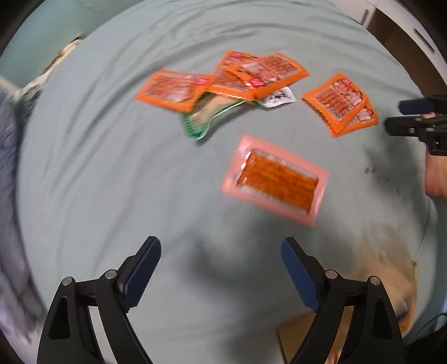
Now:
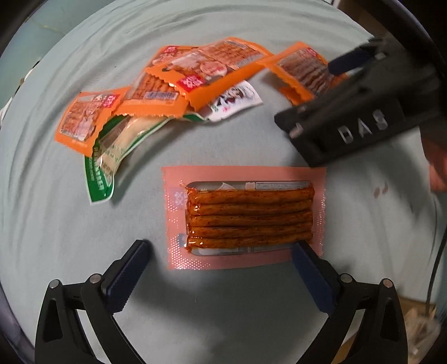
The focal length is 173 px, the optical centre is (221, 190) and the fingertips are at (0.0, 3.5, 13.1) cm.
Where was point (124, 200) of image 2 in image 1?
[207, 143]
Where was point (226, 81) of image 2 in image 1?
[276, 85]
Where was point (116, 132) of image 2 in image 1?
[205, 102]
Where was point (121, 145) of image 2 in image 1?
[209, 110]
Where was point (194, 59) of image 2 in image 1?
[256, 67]
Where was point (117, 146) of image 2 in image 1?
[206, 110]
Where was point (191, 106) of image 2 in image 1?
[256, 96]
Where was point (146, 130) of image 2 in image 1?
[229, 105]
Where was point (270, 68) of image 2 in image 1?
[302, 80]
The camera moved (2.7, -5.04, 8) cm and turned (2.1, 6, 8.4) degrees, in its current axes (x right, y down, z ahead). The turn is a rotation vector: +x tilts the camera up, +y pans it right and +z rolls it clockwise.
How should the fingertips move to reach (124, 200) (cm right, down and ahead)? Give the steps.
Match in image 1: (207, 143)
Lens distortion: too large to triangulate
Estimated depth ~ 11.2 cm
Right of the camera ~ -7.1 cm
Down from the camera ~ 0.8 cm
From the fingertips = (right, down, depth) - fingertips = (-7.1, 0.8, 11.2) - (0.0, 3.5, 13.1) = (-7.1, -2.7, -1.9) cm
Would closing now pinch that exact spot? no
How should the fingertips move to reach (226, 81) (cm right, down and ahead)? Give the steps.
Match in image 1: (276, 85)
Lens distortion: too large to triangulate
Estimated depth ~ 12.1 cm
Right of the camera ~ 0.4 cm
Down from the camera ~ -8.9 cm
From the fingertips = (right, down, depth) - fingertips = (0.4, -8.9, 12.1) - (0.0, 3.5, 13.1) = (0.4, -12.4, -1.0) cm
Would closing now pinch that exact spot? no
